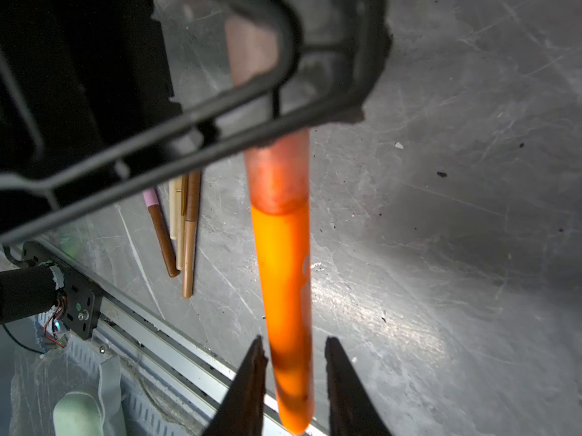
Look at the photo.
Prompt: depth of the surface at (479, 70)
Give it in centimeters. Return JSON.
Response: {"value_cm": 16}

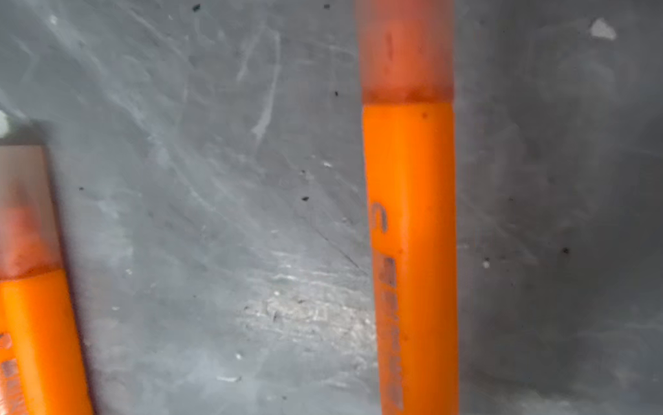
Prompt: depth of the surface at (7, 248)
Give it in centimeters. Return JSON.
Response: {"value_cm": 15}

